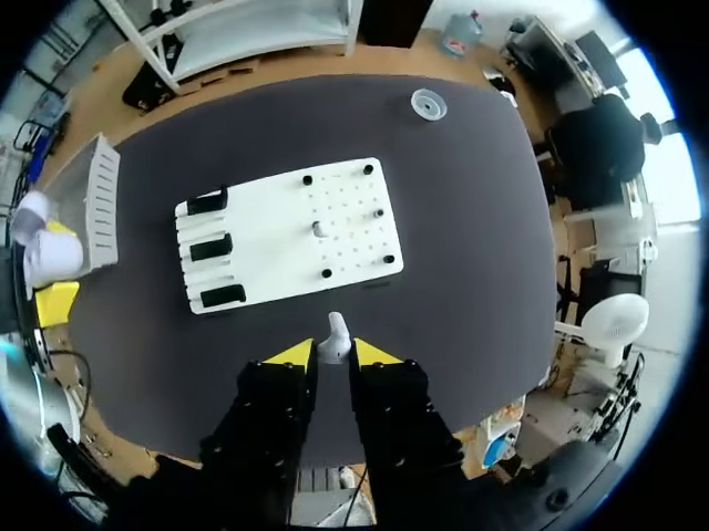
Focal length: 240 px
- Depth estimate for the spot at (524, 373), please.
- 33.3 cm
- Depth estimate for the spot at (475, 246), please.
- 31.6 cm
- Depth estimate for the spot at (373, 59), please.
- 106.4 cm
